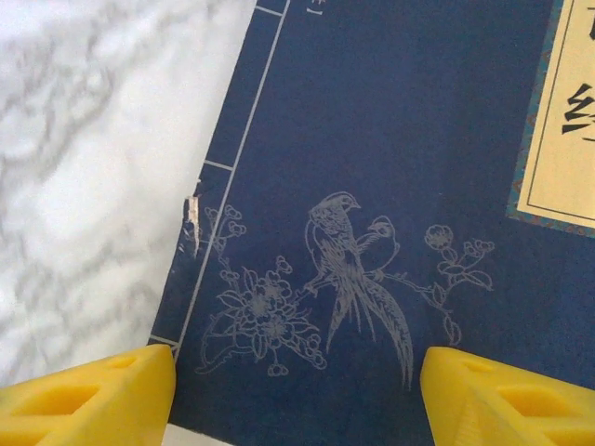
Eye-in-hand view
Is 110 mm more than the distance from the fingertips to the navy book at column 372, row 186? Answer yes or no.
=> yes
